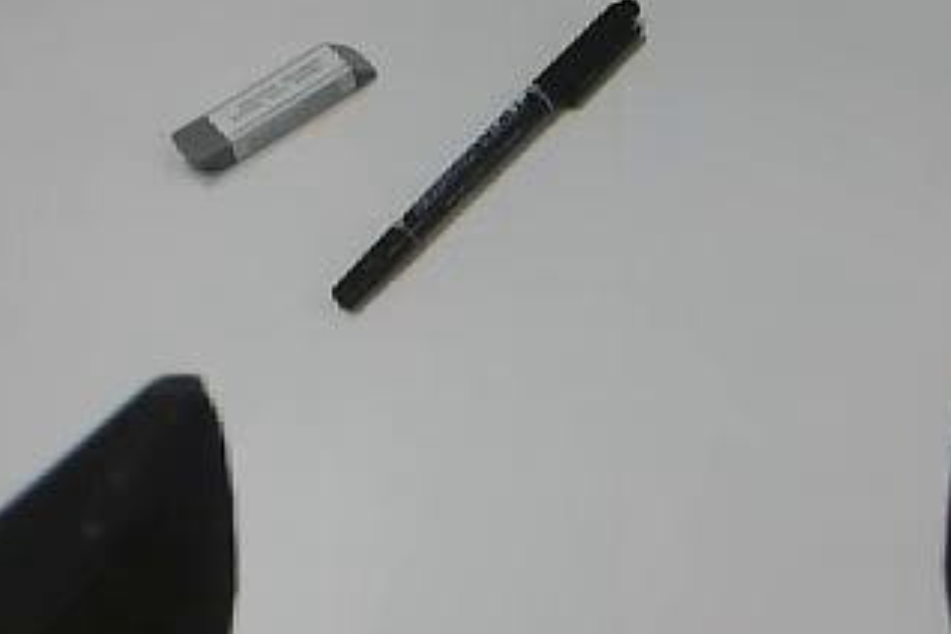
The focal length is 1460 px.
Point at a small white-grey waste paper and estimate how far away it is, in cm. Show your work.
Position in the image: (330, 70)
Endpoints: (185, 160), (359, 54)
Apparent span = sqrt((359 - 185)**2 + (160 - 54)**2) = 204 px
Actual span ~ 6.2 cm
Distance from the camera = focal length * actual span / apparent span = 1460 * 6.2 / 204 = 44.4 cm
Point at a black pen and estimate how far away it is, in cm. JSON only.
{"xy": [611, 37], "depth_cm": 46.1}
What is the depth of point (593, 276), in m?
0.419
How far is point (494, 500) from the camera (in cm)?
37.9
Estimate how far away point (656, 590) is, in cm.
36.5
